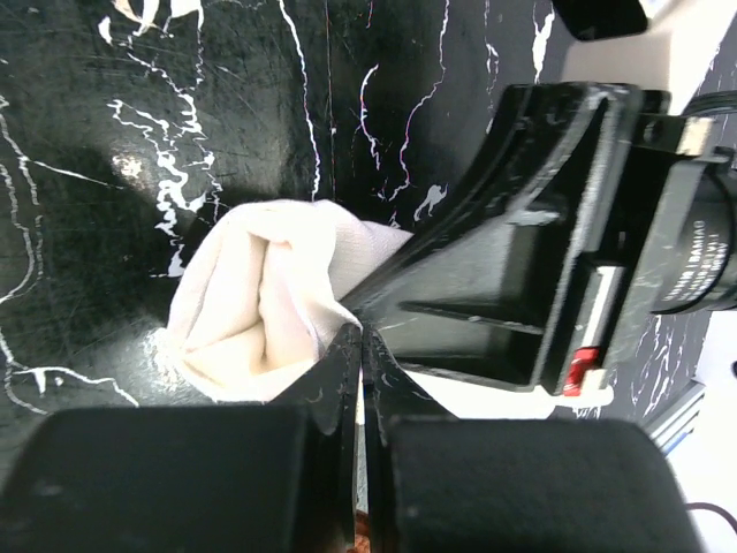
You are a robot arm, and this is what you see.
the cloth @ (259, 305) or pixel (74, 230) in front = pixel (74, 230)
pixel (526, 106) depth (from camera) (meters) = 0.15
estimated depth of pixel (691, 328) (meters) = 0.50
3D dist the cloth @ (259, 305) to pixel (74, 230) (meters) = 0.06
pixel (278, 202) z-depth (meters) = 0.15
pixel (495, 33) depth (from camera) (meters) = 0.21
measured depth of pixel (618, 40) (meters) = 0.14
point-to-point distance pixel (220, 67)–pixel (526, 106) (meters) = 0.10
